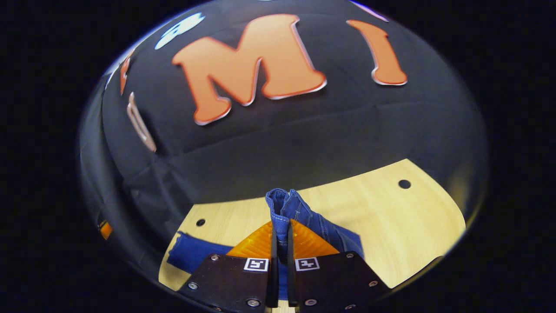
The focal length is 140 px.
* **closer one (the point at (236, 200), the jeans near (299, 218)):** jeans near (299, 218)
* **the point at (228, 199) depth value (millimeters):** 614
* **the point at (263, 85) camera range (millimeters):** 329
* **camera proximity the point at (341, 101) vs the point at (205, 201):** point at (341, 101)
